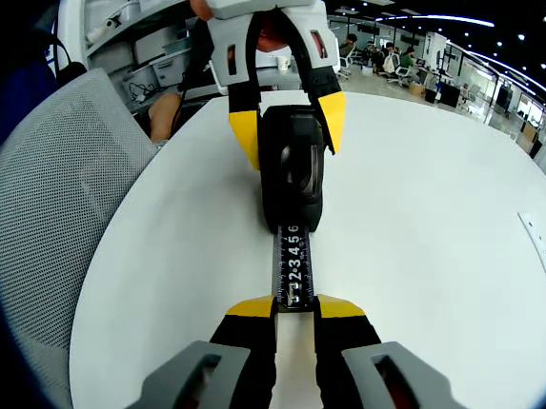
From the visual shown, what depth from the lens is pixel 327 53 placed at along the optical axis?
0.114 meters

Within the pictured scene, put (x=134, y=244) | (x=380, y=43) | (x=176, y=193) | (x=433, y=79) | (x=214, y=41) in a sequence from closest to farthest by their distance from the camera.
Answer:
1. (x=214, y=41)
2. (x=134, y=244)
3. (x=176, y=193)
4. (x=433, y=79)
5. (x=380, y=43)

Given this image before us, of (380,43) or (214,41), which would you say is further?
(380,43)

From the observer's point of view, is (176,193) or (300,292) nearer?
(300,292)

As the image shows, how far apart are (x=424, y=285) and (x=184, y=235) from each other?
0.208 m

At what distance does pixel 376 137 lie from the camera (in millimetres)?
269

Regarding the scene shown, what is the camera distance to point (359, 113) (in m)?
0.338

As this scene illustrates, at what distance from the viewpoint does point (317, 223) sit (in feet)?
0.506

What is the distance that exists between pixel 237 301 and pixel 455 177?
1.006 ft

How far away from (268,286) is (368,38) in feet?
19.852

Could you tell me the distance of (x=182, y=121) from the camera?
0.889 metres

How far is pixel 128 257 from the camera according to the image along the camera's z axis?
0.512 feet

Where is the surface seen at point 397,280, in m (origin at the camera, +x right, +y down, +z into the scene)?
(0.093, 0.058, 0.124)

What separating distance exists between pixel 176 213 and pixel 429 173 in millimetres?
306

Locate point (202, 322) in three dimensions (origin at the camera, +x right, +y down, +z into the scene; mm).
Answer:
(-50, 82, 117)

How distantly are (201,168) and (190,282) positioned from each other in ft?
0.485

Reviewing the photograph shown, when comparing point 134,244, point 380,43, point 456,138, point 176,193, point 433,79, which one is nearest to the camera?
point 134,244

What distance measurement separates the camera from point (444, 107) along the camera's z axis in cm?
258.7

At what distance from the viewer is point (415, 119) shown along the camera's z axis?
0.331 meters

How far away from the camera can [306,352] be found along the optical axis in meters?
0.100

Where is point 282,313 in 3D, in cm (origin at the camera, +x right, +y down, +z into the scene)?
(0.5, 7.1, 11.8)

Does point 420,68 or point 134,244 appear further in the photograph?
point 420,68

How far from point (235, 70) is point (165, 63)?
1.400 m
